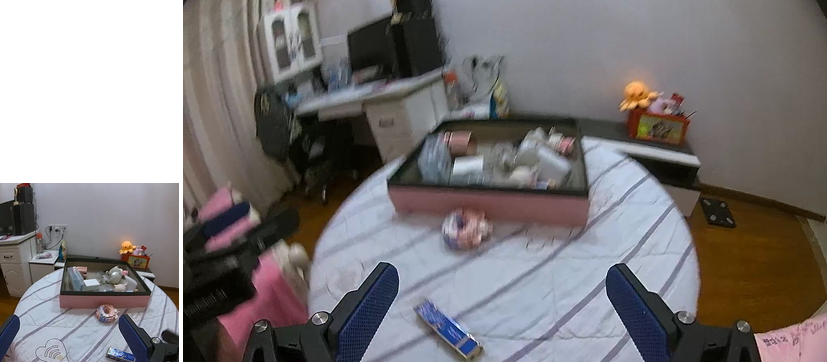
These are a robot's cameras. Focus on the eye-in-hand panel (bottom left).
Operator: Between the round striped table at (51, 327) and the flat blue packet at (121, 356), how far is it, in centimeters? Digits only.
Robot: 17.3
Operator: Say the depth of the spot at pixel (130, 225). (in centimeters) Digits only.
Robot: 137.3
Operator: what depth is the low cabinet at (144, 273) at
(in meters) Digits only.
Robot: 1.295
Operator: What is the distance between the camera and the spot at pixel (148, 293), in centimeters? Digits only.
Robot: 33.6
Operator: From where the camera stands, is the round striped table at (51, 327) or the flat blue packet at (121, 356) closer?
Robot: flat blue packet
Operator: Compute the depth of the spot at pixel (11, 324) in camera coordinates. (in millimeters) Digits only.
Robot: 75
